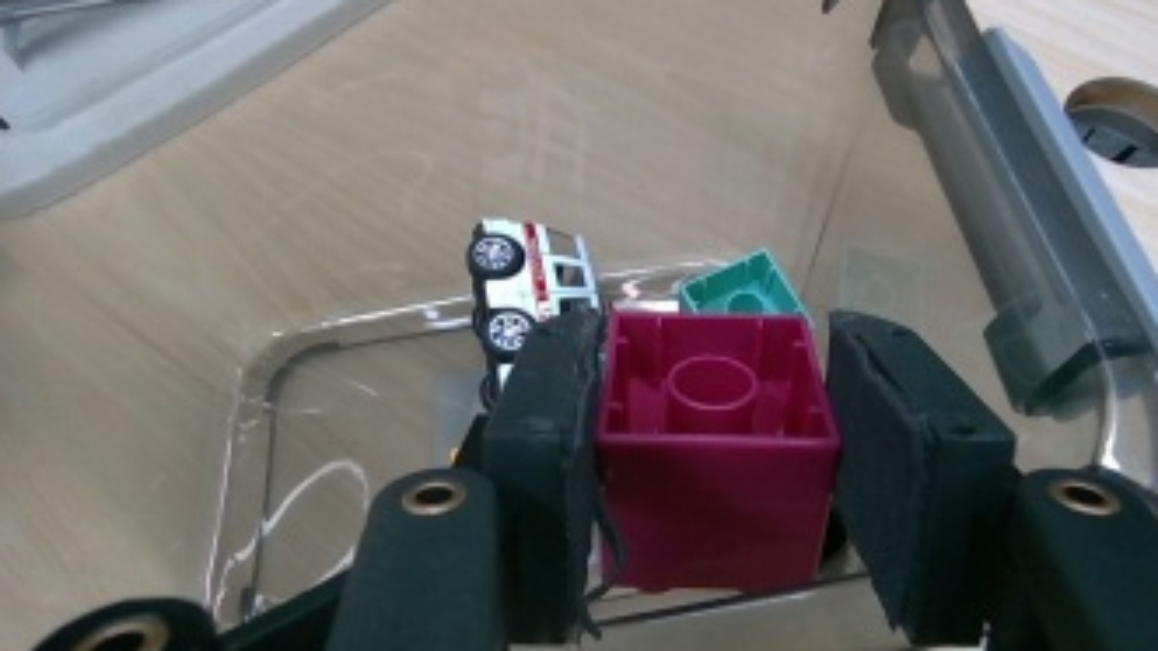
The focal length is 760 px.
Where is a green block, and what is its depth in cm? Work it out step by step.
Location: (746, 285)
Edges: (687, 281), (788, 281)
Apparent size = 788 - 687 = 101 px
Actual size: about 3.2 cm
Distance from the camera = focal length * actual size / apparent size = 760 * 3.2 / 101 = 24.1 cm
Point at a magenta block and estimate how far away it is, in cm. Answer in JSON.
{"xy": [715, 463], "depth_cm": 9.3}
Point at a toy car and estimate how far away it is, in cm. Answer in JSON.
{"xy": [526, 281], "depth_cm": 22.9}
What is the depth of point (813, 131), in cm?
21.4
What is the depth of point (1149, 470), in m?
0.106
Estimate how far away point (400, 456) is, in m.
0.249
